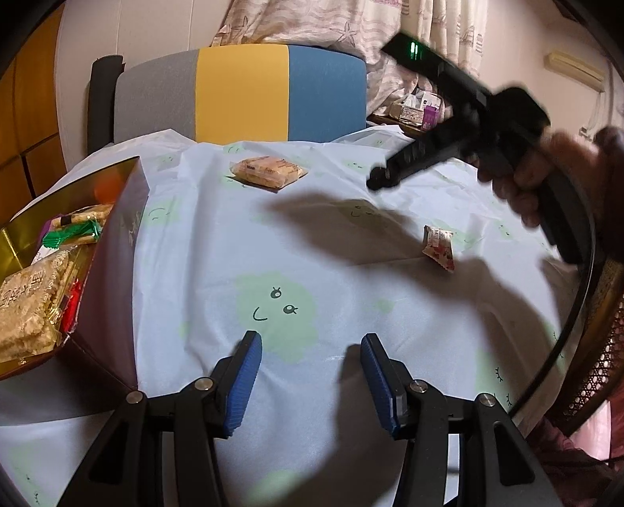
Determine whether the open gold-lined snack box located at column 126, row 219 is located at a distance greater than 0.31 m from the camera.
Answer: Nope.
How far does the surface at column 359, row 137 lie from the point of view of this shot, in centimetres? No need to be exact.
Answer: 95 cm.
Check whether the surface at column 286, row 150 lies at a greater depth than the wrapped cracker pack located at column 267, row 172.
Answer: Yep.
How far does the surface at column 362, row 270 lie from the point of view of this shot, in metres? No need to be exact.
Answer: 0.18 m.
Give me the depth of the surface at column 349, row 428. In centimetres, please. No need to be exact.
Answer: 9 cm.
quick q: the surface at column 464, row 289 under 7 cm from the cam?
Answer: Nope.
